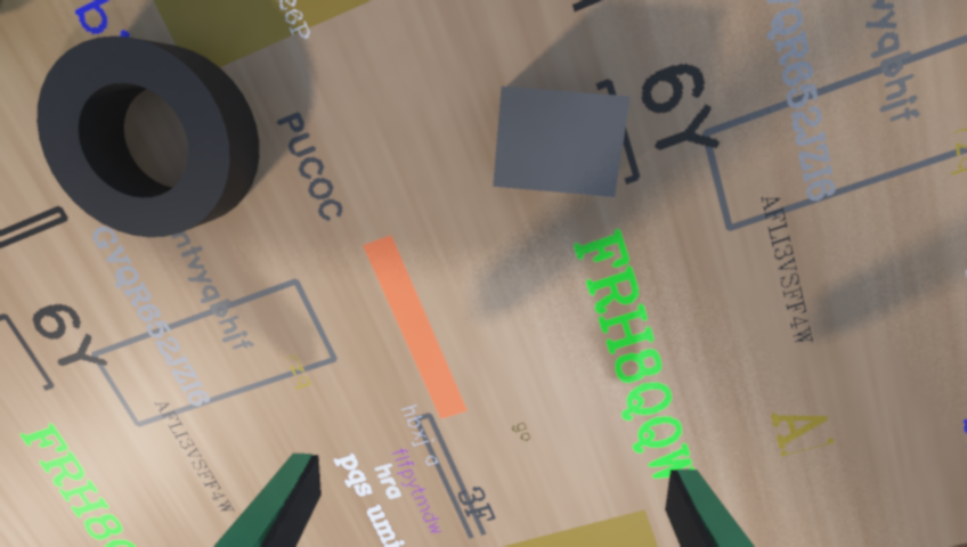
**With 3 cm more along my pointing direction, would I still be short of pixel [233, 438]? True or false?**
True

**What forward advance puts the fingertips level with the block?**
Approx. 1.6 cm

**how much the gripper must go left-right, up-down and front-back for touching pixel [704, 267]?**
6.8 cm to the right / 5.2 cm up / 4.1 cm forward

